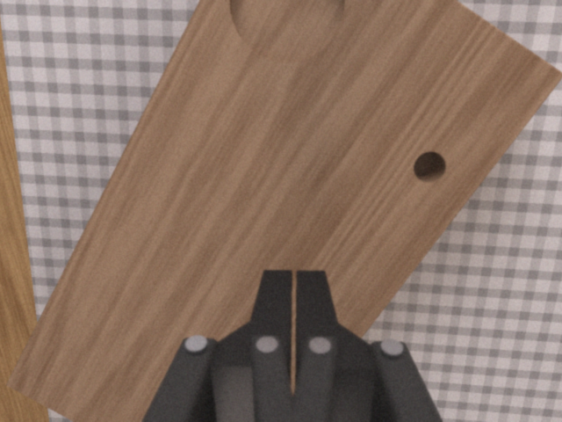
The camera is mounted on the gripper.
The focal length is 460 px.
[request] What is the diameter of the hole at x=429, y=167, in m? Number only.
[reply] 0.009
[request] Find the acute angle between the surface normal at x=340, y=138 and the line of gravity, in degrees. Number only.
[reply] 0
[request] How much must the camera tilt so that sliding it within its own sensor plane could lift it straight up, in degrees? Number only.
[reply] 73
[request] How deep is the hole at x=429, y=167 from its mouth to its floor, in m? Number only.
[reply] 0.010
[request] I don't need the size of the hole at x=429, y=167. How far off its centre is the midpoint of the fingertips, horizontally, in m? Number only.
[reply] 0.053
